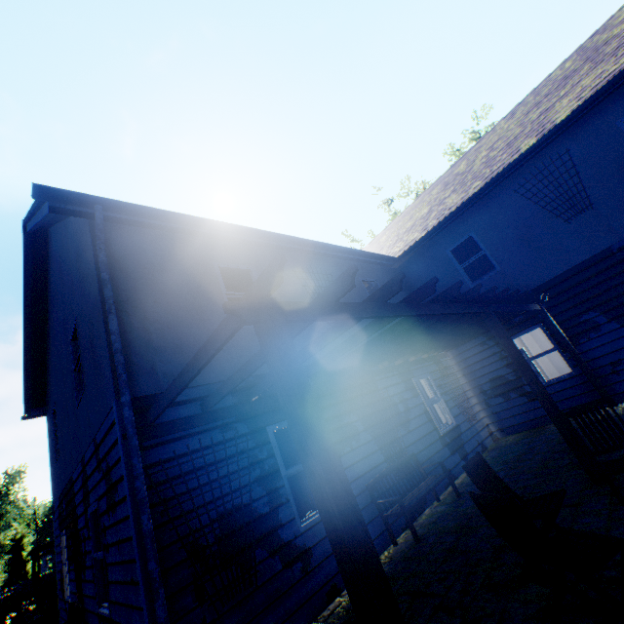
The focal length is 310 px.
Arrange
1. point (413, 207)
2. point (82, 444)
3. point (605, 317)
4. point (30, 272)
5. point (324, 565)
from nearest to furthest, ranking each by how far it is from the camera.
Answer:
point (324, 565), point (82, 444), point (605, 317), point (30, 272), point (413, 207)

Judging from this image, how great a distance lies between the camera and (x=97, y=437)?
508 centimetres

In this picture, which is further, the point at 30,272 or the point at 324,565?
the point at 30,272

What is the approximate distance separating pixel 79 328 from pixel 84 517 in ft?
12.0

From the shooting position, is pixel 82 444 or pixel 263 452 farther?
pixel 82 444

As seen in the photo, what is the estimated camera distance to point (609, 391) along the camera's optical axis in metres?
8.01

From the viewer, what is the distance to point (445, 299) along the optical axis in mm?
4484

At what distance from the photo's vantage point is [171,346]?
503cm

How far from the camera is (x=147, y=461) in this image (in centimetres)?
401

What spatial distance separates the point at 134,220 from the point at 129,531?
4872mm

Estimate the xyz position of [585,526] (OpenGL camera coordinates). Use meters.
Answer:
(3.22, -2.52, -3.67)

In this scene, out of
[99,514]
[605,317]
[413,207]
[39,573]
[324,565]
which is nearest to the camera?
[324,565]

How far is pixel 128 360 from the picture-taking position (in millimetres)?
4523

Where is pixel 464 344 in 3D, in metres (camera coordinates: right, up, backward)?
(5.15, -1.10, -10.53)

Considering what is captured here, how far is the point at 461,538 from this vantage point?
463cm

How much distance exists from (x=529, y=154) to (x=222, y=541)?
11.5m

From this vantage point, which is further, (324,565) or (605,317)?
(605,317)

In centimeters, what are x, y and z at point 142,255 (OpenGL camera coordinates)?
(-304, 101, -561)

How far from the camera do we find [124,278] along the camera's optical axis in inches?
203

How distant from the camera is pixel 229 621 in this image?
3.66m

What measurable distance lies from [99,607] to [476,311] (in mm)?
7918

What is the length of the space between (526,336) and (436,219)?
435 inches

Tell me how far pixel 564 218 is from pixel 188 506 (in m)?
10.9
